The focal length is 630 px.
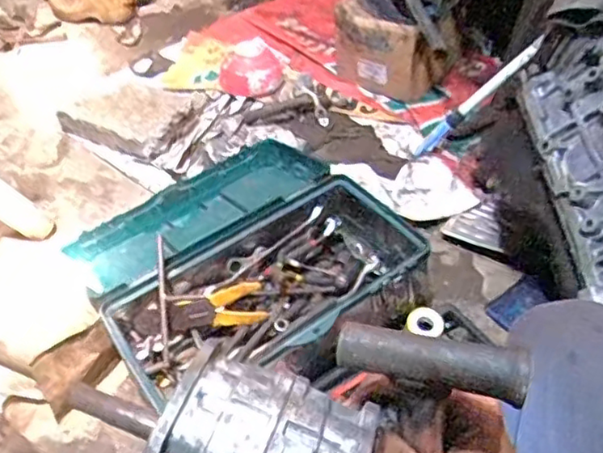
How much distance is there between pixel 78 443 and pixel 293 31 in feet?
3.611

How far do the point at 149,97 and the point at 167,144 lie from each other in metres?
0.138

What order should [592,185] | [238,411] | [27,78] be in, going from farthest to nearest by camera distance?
[27,78] > [592,185] > [238,411]

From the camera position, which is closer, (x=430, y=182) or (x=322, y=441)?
(x=322, y=441)

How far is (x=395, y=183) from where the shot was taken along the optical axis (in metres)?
1.207

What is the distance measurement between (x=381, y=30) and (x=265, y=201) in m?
0.448

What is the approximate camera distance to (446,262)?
108.5cm

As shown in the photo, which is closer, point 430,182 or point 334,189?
point 334,189

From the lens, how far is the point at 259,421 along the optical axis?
0.291 m

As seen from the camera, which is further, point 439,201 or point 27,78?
point 27,78

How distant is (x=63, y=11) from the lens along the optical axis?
1.694m

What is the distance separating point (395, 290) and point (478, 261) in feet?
0.825

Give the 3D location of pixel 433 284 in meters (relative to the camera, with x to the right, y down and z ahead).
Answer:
(0.222, 0.097, 1.058)

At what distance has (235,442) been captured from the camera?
28.3 cm

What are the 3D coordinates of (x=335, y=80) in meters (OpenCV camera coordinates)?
(0.079, -0.334, 1.444)

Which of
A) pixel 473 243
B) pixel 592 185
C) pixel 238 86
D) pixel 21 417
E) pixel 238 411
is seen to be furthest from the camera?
pixel 238 86

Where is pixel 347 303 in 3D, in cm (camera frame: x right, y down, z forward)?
(6.4, 10.8, 88.3)

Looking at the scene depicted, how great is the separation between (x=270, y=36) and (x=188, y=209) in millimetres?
647

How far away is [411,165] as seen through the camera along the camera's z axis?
1.234m

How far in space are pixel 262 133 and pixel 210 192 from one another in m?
0.206

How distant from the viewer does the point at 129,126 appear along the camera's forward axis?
1289 millimetres

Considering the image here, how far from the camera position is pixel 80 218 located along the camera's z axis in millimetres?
1243

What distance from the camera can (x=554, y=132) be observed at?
89.0 centimetres
